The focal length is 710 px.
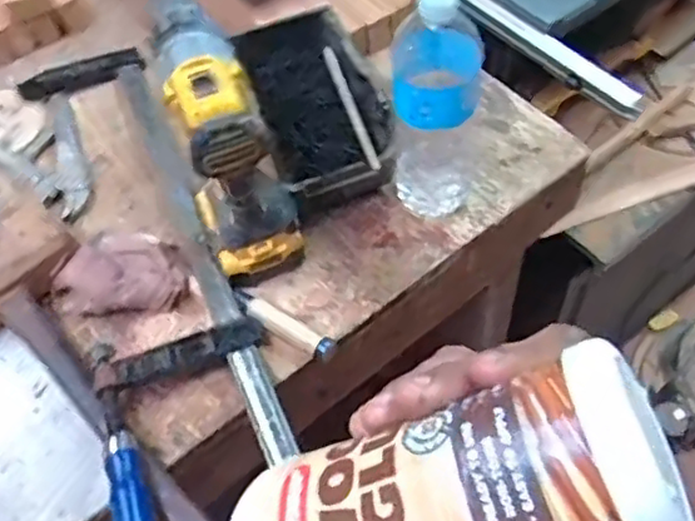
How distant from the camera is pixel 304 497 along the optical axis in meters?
0.241

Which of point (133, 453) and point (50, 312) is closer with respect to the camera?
point (133, 453)

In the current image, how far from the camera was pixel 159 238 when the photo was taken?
2.463 feet

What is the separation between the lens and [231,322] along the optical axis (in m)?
0.663

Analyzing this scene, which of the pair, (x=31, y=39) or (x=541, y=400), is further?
(x=31, y=39)

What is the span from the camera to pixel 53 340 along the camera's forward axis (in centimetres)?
67.7

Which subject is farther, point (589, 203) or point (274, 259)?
point (589, 203)

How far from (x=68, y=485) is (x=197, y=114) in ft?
1.101

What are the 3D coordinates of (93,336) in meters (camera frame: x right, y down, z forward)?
(-0.240, 0.070, 0.692)

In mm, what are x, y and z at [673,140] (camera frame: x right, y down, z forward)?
(538, -197, 1153)

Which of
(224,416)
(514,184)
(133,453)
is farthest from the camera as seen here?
(514,184)

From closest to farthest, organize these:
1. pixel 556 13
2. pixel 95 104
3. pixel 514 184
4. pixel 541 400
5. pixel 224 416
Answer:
pixel 541 400, pixel 224 416, pixel 514 184, pixel 95 104, pixel 556 13

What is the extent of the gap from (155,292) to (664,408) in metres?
0.750

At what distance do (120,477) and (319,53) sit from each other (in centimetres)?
47.3

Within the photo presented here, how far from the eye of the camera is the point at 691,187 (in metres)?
1.072

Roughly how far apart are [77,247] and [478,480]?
587 millimetres

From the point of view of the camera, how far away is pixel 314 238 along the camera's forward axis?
0.748 m

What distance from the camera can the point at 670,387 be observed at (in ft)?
3.539

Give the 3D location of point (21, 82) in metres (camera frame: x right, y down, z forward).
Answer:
(-0.414, -0.228, 0.902)

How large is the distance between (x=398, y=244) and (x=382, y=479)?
20.15 inches

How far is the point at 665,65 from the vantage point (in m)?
1.193

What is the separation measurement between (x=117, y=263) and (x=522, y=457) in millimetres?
593

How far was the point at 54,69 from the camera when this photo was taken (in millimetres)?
897
